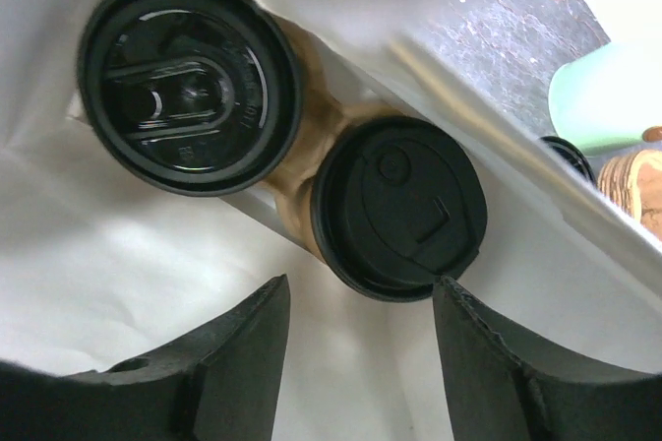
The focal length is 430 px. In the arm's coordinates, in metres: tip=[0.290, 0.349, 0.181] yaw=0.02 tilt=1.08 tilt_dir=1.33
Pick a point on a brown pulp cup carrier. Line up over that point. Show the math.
Brown pulp cup carrier: pixel (647, 181)
Where the gripper would land: (260, 288)
Gap right in the image ≈ 0.362 m
Gap up in the image ≈ 0.107 m
Image right, in the arm's axes = (cos(yaw), sin(yaw)) = (cos(0.02), sin(0.02)) = (1.000, 0.020)
Image up, in the arm's axes = (-sin(yaw), cos(yaw)) = (-0.020, 1.000)
Move = gap right × image right + gap up × image up = 0.362 × (1.000, 0.020) + 0.107 × (-0.020, 1.000) = (0.360, 0.114) m
Target = tip + move = (0.290, 0.349) + (0.360, 0.114) = (0.650, 0.463) m
Distance to move = √(0.360² + 0.114²) = 0.378 m
Lined up to begin with (within 0.02 m)? 0.378 ≥ 0.02, so no
